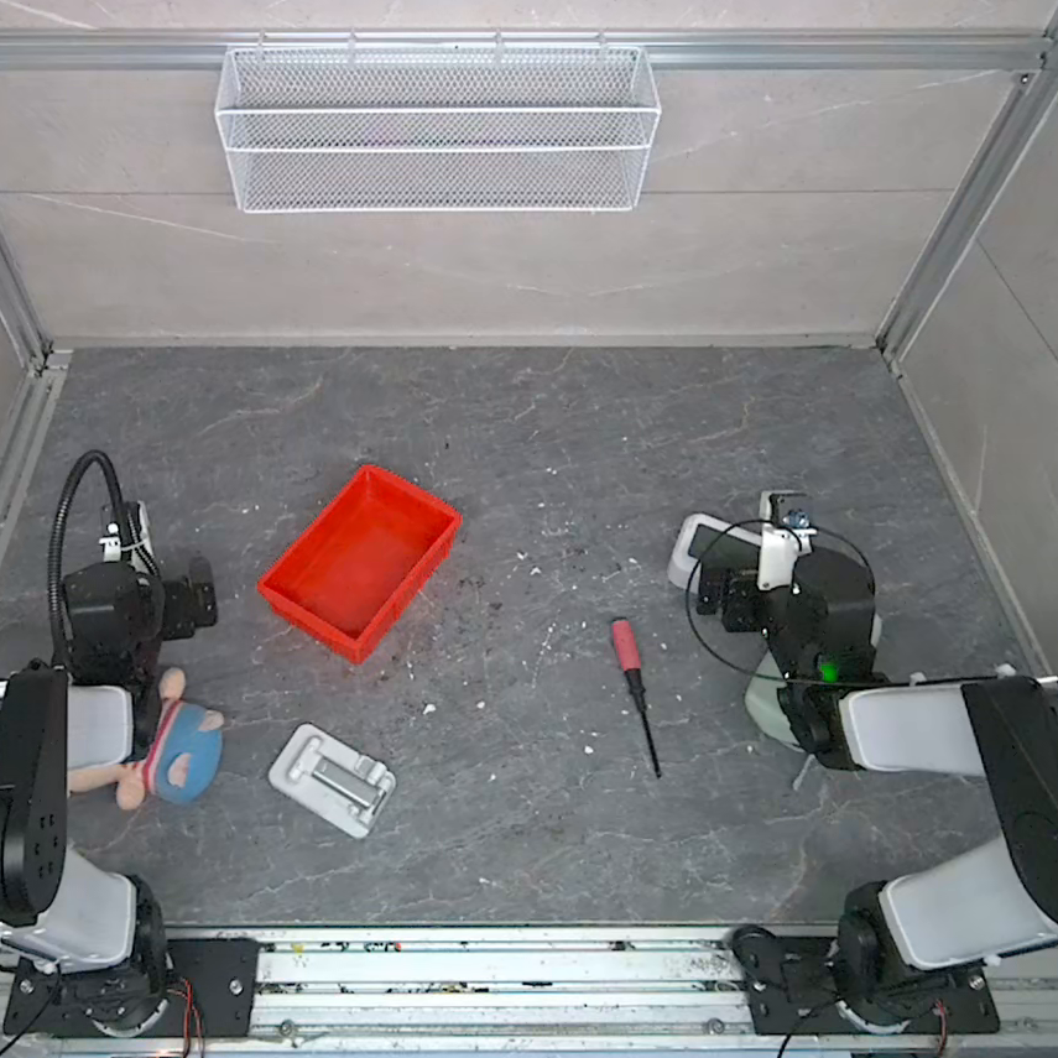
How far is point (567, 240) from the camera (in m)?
1.153
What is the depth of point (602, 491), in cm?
108.3
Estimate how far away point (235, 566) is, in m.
1.016
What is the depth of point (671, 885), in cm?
80.8
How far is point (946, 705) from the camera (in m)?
0.575
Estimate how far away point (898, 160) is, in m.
1.063
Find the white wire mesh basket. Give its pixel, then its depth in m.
(296, 125), 0.921 m
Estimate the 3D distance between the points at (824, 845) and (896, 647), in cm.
23.8
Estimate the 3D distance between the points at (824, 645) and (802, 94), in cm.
61.7
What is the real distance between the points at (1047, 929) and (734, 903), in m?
0.341
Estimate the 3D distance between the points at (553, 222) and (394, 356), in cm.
27.7
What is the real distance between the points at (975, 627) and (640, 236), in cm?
58.3
